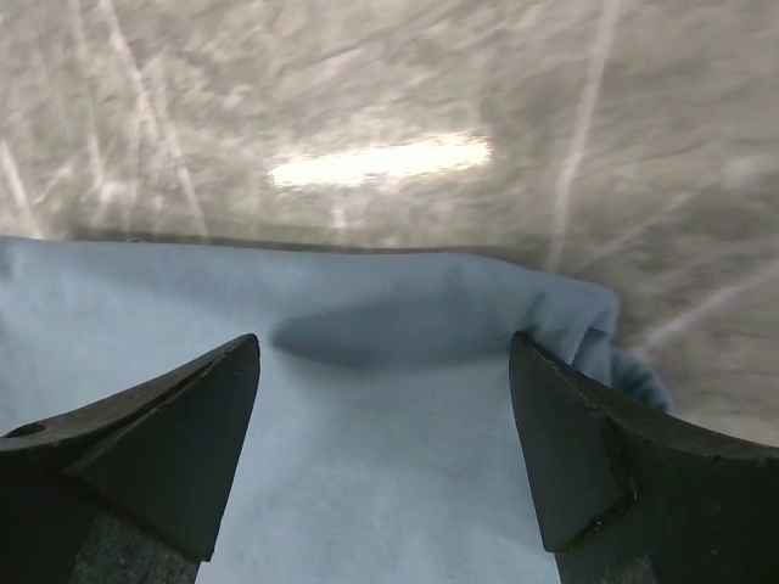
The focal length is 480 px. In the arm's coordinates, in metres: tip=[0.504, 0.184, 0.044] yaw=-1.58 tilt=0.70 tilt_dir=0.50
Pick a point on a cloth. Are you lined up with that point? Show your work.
Cloth: pixel (382, 475)
Spot straight below the gripper: (399, 334)
Offset right in the image ~ -0.005 m
Offset up in the image ~ -0.055 m
Image right, in the arm's axes = (cos(yaw), sin(yaw)) = (cos(-1.58), sin(-1.58)) = (-0.009, -1.000)
Image up, in the arm's axes = (-sin(yaw), cos(yaw)) = (1.000, -0.009)
Move = offset right * image right + offset up * image up = -0.005 * (-0.009, -1.000) + (-0.055) * (1.000, -0.009) = (-0.055, 0.005) m
New position = tip + move = (0.504, 0.184) + (-0.055, 0.005) = (0.449, 0.189) m
Distance to move = sqrt((-0.055)**2 + 0.005**2) = 0.055 m
Lined up (within 0.02 m)? 0.055 >= 0.02, so no
